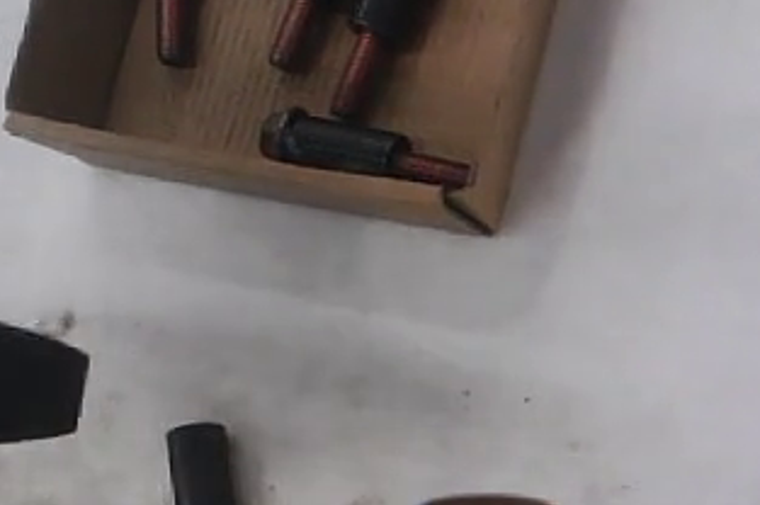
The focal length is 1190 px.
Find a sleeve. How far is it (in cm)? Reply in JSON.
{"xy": [200, 484], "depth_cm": 35.3}
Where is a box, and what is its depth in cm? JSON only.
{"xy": [52, 20], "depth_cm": 37.9}
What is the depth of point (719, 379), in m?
0.33
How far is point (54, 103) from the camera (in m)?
0.38
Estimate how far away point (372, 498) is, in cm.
35.2
